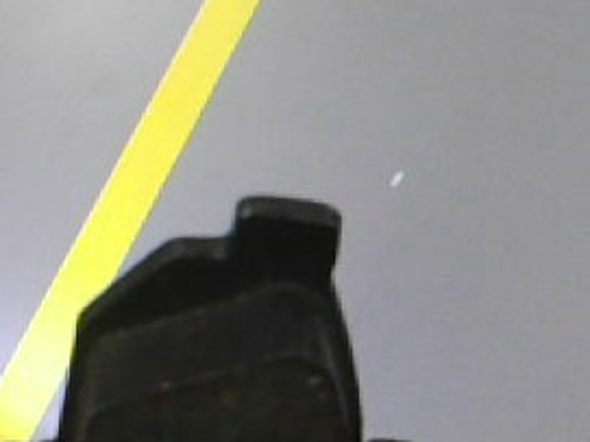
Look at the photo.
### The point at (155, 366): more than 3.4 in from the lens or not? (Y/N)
Y

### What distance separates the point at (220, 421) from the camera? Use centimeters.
roughly 11.0 cm

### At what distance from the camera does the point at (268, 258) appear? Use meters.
roughly 0.117 m

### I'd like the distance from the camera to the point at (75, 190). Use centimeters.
roughly 112.3 cm

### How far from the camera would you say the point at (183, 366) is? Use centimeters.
roughly 11.1 cm

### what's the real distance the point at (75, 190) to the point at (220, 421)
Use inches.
roughly 40.9 in

